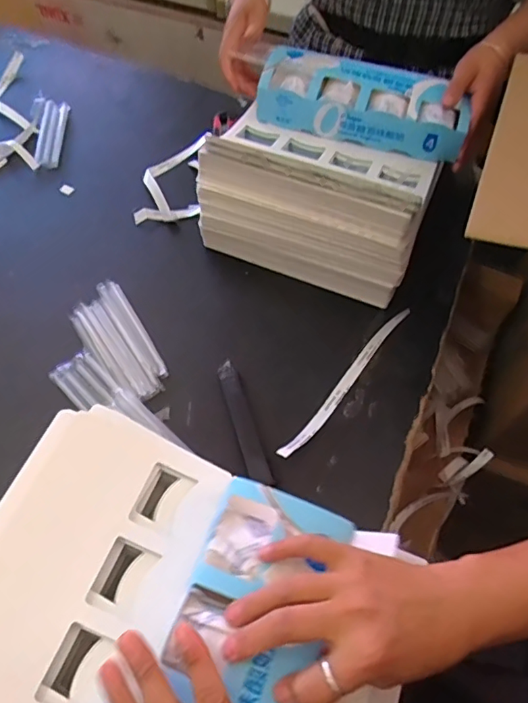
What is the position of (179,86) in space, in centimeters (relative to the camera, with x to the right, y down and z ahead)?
(-14.3, -44.9, 87.6)

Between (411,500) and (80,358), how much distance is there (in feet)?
1.469

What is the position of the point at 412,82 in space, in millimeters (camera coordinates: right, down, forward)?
(188, -341, 656)

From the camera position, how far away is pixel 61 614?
378mm

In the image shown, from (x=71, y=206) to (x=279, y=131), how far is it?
31.2cm

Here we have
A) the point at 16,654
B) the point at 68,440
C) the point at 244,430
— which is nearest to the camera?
the point at 16,654

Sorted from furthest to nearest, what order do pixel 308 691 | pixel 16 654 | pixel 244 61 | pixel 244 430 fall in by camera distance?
pixel 244 61 > pixel 244 430 > pixel 16 654 > pixel 308 691

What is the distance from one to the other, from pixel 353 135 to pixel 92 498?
21.08 inches

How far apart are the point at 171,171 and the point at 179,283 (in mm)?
208

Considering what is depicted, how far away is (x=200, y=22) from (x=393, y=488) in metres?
1.052

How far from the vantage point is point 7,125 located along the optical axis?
0.813m

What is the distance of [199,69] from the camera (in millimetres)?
1189

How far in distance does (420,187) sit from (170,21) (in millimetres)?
807

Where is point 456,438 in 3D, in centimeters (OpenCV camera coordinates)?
(26.6, 12.1, 71.5)

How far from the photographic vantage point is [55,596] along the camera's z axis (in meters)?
0.381

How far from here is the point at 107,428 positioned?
43.9cm

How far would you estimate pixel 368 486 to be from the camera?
0.554 metres

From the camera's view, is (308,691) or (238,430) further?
(238,430)

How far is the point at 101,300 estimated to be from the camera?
2.114 ft

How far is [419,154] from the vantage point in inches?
25.92

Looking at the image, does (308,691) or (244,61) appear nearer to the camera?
(308,691)

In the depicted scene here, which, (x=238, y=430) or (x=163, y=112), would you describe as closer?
(x=238, y=430)

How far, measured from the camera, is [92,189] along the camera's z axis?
761 millimetres
